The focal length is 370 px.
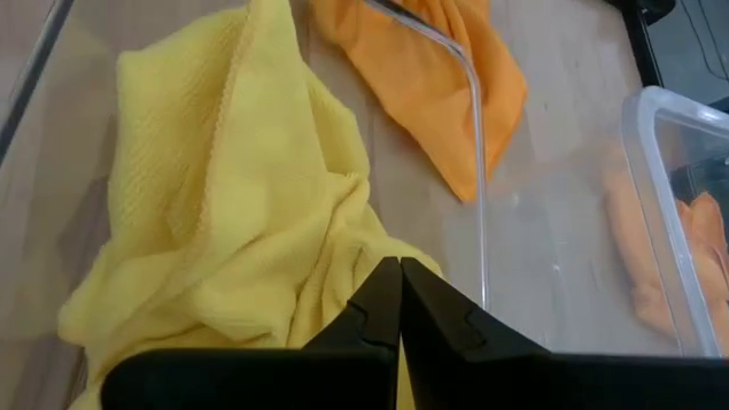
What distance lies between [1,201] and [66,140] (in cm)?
3.6

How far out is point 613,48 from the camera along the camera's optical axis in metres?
0.52

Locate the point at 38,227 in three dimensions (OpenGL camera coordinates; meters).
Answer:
(-0.143, -0.010, -0.162)

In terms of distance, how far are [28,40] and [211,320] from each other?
0.17 meters

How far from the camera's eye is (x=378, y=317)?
0.224 ft

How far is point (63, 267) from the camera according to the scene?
16.3cm

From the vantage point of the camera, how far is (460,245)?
0.28 metres

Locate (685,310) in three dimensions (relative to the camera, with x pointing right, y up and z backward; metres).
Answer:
(0.118, -0.039, -0.134)

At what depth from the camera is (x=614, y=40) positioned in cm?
53.3

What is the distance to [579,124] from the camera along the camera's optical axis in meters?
0.42

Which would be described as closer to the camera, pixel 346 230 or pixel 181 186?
pixel 181 186

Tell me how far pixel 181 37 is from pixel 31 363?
143 millimetres

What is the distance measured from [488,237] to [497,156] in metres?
0.07

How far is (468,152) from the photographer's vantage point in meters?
0.30

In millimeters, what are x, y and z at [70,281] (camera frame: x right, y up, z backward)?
(-129, -34, -163)

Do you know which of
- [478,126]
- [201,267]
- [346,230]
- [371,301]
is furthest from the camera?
[478,126]

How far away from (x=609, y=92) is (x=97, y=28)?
0.55 m

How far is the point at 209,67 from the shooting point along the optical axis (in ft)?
0.44

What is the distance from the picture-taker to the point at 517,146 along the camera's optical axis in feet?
1.15

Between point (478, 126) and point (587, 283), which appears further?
point (587, 283)

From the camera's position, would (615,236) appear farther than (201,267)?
Yes

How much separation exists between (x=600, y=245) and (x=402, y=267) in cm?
37.3

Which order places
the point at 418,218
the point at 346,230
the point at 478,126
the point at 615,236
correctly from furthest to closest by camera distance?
the point at 615,236
the point at 478,126
the point at 418,218
the point at 346,230
